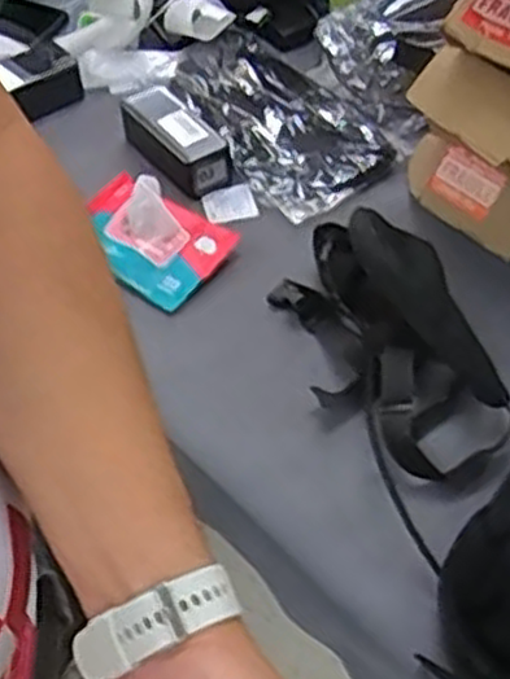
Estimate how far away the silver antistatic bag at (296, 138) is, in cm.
94.2
